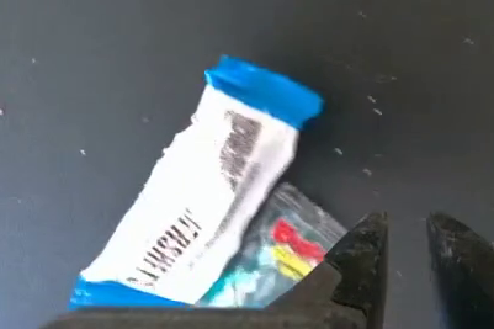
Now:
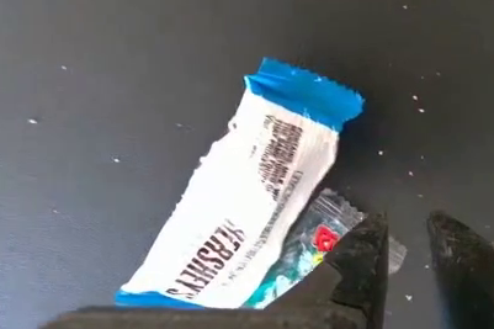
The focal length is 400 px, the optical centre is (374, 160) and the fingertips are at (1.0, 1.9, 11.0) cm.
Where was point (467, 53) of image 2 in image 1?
[420, 60]
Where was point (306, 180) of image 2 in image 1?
[265, 174]
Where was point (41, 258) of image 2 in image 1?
[2, 244]
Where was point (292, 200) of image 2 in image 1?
[251, 192]
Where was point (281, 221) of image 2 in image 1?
[240, 212]
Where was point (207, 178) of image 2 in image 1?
[170, 169]
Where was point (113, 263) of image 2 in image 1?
[73, 250]
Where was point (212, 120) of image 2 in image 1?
[174, 113]
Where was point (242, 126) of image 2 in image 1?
[203, 119]
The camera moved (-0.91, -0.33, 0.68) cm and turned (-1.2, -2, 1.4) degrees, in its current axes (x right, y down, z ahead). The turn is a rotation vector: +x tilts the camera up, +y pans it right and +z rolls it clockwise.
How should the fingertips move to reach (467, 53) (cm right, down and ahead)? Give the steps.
Same point in image 1: (420, 60)
Lens distortion: small
Corrected for the turn = (420, 60) rotated by (1.2, 2, -1.4) degrees = (432, 49)
Parallax in x = 432 − 467 = -35 px
Pixels from centre = 432 − 374 = 58 px
Depth = (focal length × move right − pixels from centre × move ahead) / parallax = (400 × (-0.91) − 58 × 0.68) / (-35) = (-364 − 39.44) / (-35) = -403.44 / (-35) = 11.5 cm
Right of the camera = (x − centre x) × depth / focal length = (467 − 374) × 11.5 / 400 = 2.7 cm
Down from the camera = (y − centre y) × depth / focal length = (53 − 160) × 11.5 / 400 = -3.1 cm
Offset = (right, down, depth) − fingertips = (2.7, -3.1, 11.5) − (1.0, 1.9, 11.0) = (1.7, -5.0, 0.5) cm
Is that point where the fingertips would close? no
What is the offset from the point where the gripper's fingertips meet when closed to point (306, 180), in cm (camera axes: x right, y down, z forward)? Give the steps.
Same point in image 1: (265, 174)
Lens distortion: small
Corrected for the turn = (265, 174) rotated by (1.2, 2, -1.4) degrees = (280, 168)
Parallax in x = 280 − 306 = -26 px
Pixels from centre = 280 − 374 = -94 px
Depth = (focal length × move right − pixels from centre × move ahead) / parallax = (400 × (-0.91) − (-94) × 0.68) / (-26) = (-364 − (-63.92)) / (-26) = -300.08 / (-26) = 11.5 cm
Right of the camera = (x − centre x) × depth / focal length = (306 − 374) × 11.5 / 400 = -2.0 cm
Down from the camera = (y − centre y) × depth / focal length = (180 − 160) × 11.5 / 400 = 0.6 cm
Offset = (right, down, depth) − fingertips = (-2.0, 0.6, 11.5) − (1.0, 1.9, 11.0) = (-3.0, -1.3, 0.5) cm
Is that point where the fingertips would close? maybe
